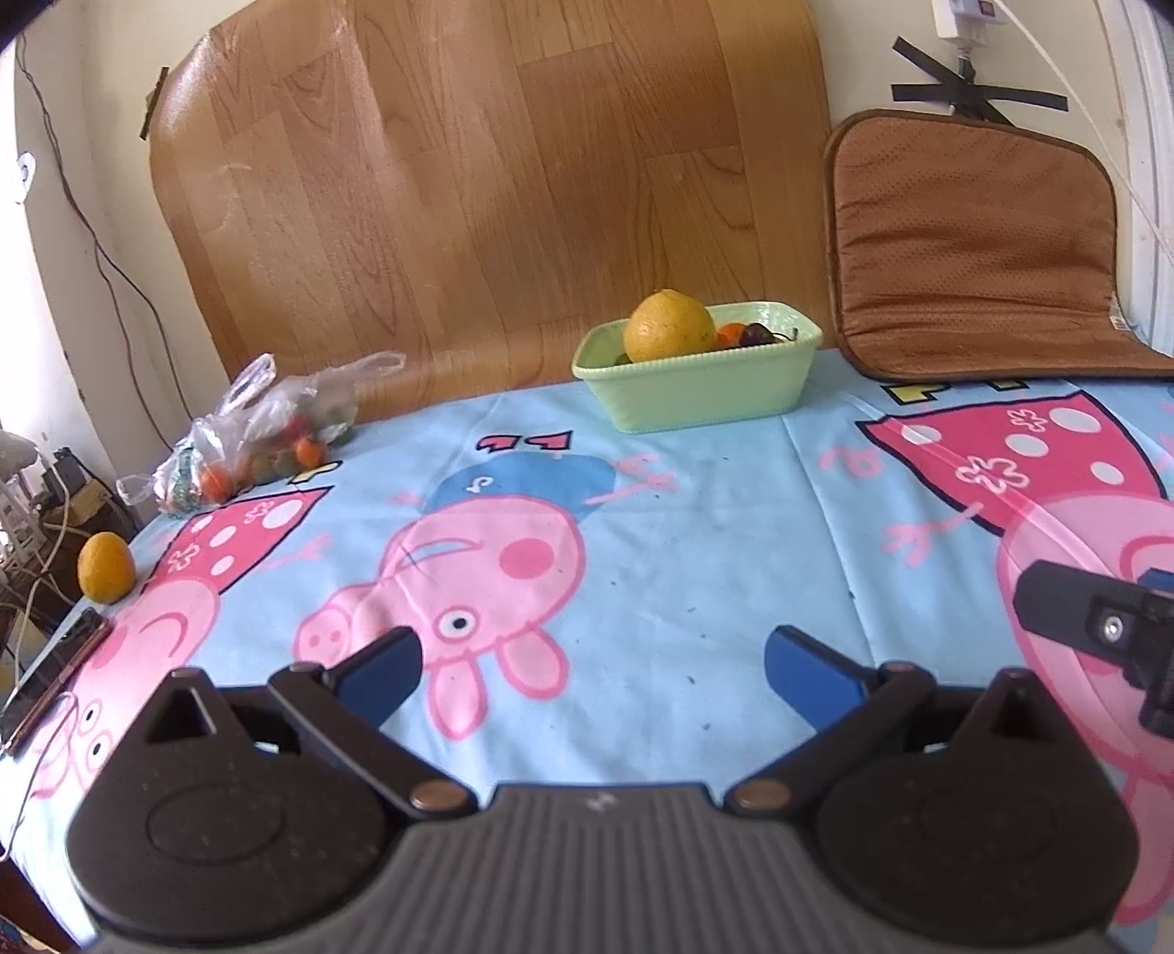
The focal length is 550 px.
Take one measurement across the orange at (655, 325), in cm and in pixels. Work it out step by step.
Real span ≈ 6.1 cm
Opposite edges: (624, 330), (710, 317)
Apparent span = √((710 − 624)² + (330 − 317)²) = 87 px
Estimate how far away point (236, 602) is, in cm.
29.7
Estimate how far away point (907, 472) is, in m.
0.260
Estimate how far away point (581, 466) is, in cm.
34.5
